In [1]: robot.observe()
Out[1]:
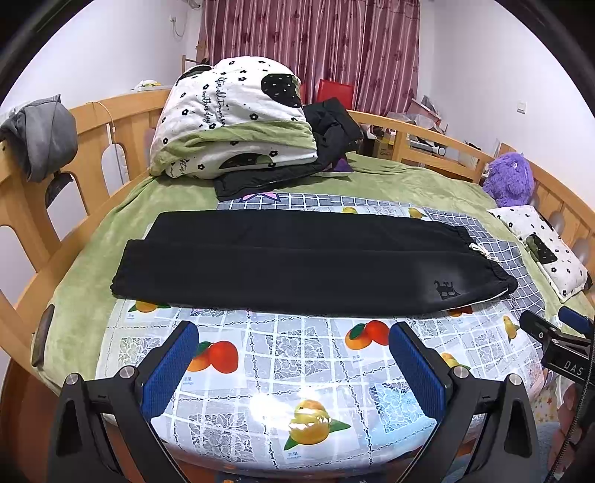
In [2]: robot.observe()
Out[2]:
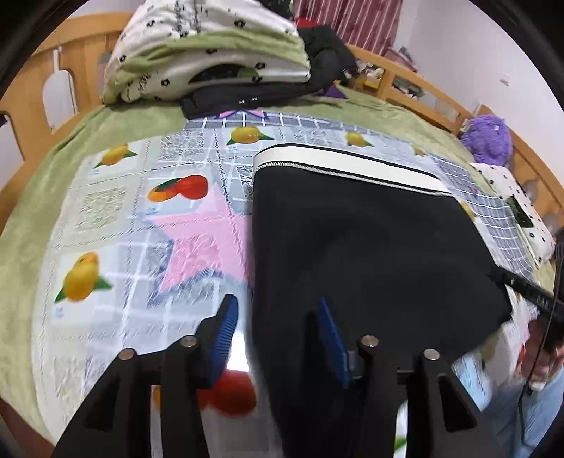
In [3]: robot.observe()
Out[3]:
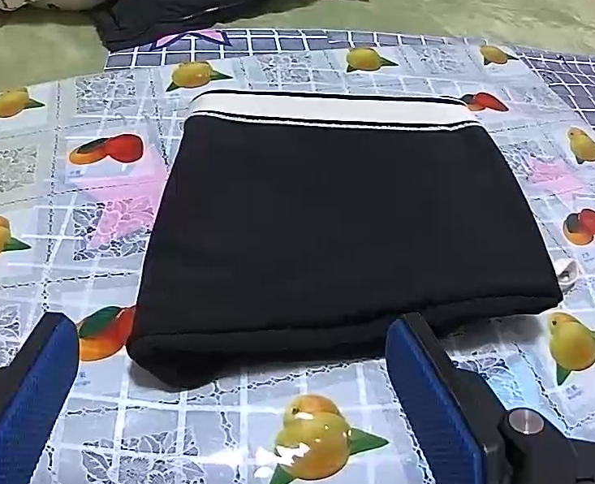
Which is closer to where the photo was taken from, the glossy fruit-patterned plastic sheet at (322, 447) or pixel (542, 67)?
glossy fruit-patterned plastic sheet at (322, 447)
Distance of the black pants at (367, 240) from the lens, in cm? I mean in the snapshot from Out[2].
18.9
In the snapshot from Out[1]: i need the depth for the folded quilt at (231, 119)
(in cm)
61.4
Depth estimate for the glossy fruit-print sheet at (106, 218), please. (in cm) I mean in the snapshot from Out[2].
21.2
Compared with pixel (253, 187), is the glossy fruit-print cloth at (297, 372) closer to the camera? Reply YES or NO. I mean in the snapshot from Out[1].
YES
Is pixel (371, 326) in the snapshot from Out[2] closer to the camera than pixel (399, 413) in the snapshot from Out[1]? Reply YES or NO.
YES
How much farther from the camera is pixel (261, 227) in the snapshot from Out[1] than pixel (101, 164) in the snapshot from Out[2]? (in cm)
26.0
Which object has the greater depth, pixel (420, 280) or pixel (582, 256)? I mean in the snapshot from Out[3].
pixel (582, 256)
